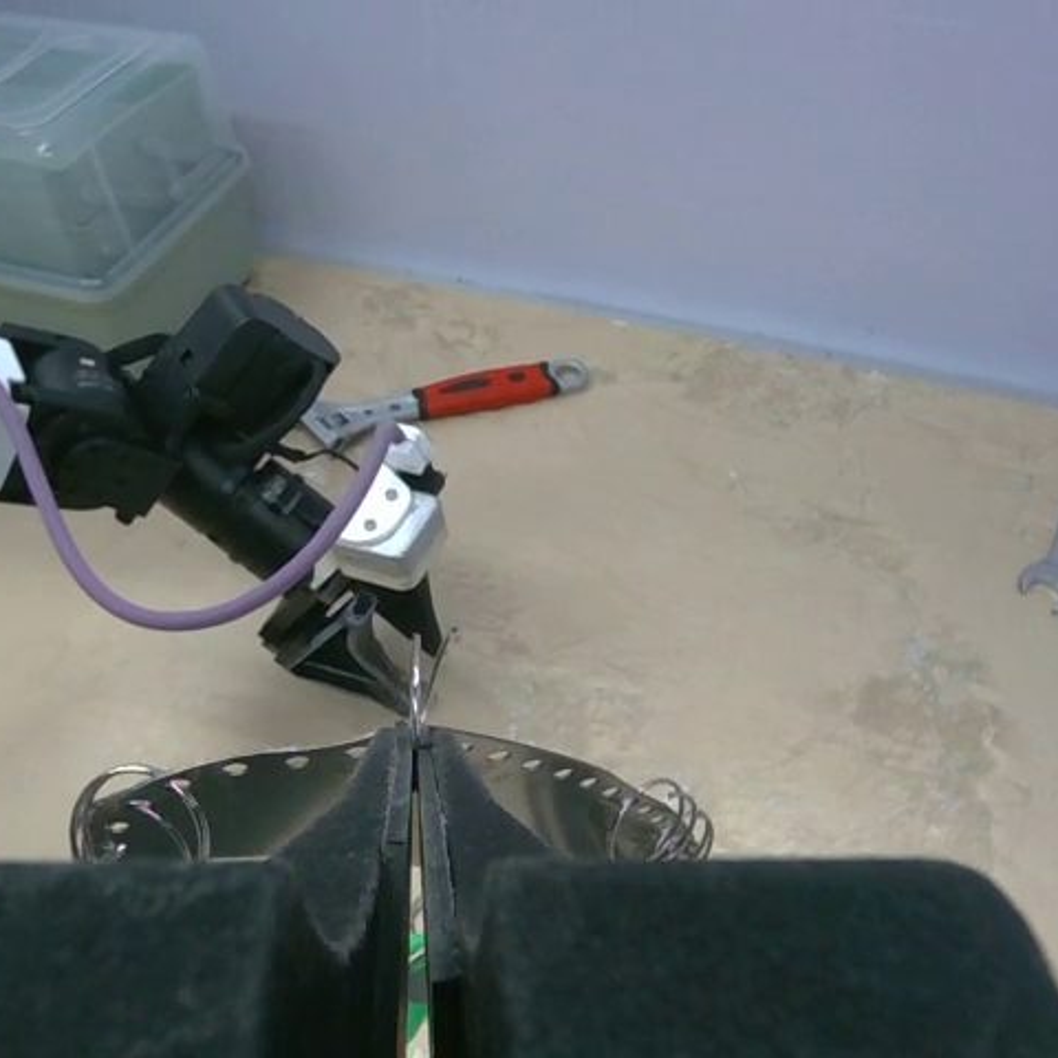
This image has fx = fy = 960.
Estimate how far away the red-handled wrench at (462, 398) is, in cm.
73.8
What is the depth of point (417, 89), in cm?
75.1
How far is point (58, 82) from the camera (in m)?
0.670
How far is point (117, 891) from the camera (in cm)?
3.4
